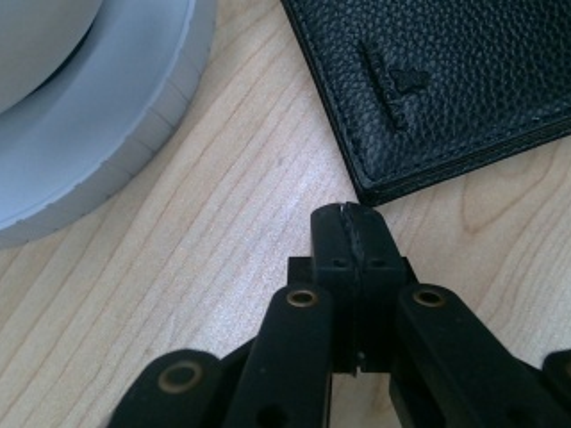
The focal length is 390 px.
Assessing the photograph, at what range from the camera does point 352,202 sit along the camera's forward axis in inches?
4.47

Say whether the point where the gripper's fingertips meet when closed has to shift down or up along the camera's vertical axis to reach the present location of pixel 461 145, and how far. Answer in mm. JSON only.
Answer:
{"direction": "up", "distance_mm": 26}

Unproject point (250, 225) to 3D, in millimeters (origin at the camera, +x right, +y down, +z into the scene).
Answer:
(-10, 4, 119)

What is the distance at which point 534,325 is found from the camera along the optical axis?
102mm

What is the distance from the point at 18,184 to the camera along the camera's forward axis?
119mm

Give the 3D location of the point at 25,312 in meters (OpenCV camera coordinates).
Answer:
(-0.082, 0.031, 0.125)

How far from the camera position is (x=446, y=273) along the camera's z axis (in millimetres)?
108

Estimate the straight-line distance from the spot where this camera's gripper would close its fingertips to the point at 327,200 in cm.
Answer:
1.3

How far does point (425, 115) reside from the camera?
0.103 m

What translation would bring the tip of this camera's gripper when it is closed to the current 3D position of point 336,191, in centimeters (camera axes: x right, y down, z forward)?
(0.1, -1.4, 0.5)

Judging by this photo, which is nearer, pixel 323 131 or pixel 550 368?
pixel 550 368

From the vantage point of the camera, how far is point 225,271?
118 mm

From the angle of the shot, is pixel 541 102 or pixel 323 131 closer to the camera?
pixel 541 102

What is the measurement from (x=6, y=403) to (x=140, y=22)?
0.124 m

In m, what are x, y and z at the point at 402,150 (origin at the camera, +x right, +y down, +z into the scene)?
(0.031, -0.017, 0.102)

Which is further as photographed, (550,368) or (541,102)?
(541,102)

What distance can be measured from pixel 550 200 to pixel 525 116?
2.7cm

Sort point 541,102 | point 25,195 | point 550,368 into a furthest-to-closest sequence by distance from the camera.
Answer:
point 25,195, point 541,102, point 550,368

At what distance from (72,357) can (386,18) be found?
13.8 cm

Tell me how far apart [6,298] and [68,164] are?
0.162 feet

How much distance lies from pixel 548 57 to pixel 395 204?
0.056 meters

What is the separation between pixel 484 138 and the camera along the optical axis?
9.9 centimetres

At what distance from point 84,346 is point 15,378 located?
0.024 metres

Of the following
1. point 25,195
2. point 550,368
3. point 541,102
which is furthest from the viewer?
point 25,195

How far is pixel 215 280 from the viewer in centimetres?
11.8

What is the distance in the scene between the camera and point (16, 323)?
0.410 ft

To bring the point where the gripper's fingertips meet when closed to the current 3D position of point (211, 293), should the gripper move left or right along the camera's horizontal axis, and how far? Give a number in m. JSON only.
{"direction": "left", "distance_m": 0.037}
